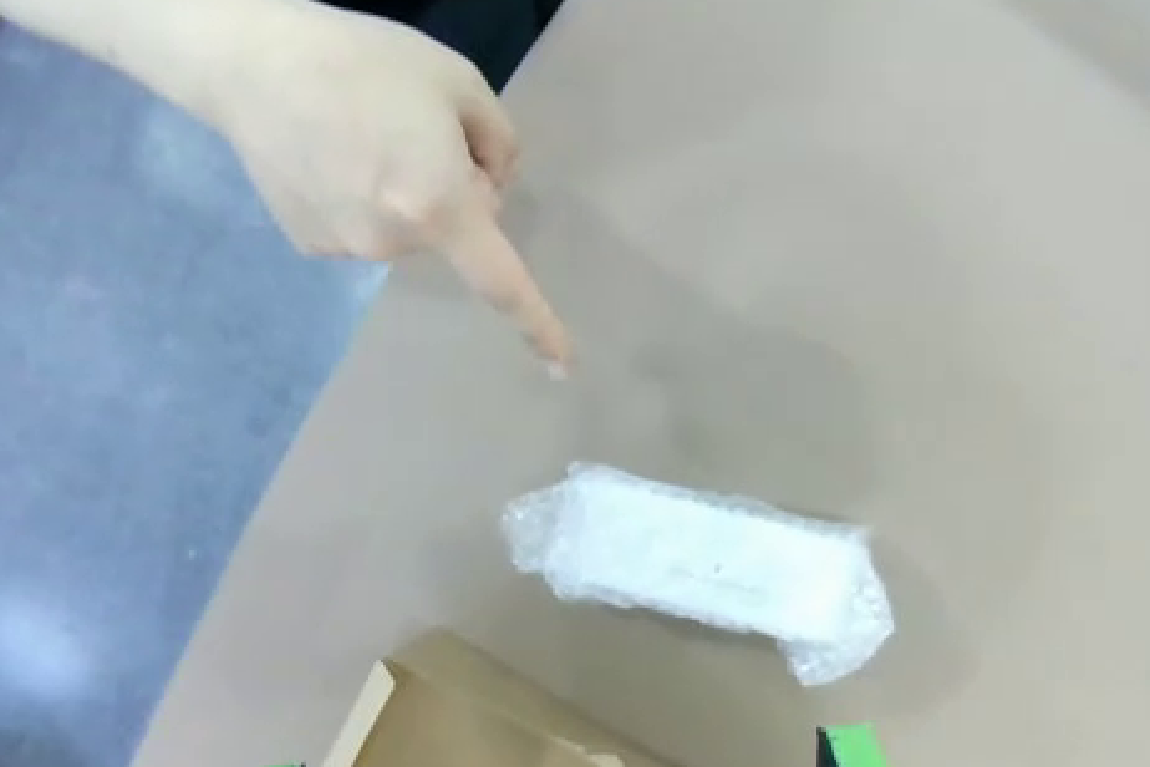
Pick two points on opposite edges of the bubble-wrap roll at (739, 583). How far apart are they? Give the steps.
True span ≈ 18.4 cm
Edge pixels: (500, 523), (891, 621)
Span in pixels = √((891 − 500)² + (621 − 523)²) = 403 px
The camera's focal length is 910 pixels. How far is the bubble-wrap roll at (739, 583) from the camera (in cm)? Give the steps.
Depth = focal length × true span ÷ span in pixels = 910 × 18.4 ÷ 403 = 41.5 cm
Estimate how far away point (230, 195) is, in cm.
151.3
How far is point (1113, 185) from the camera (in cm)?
43.6
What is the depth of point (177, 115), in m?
1.534
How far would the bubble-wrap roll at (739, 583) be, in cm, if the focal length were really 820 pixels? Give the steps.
Depth = focal length × true span ÷ span in pixels = 820 × 18.4 ÷ 403 = 37.4 cm
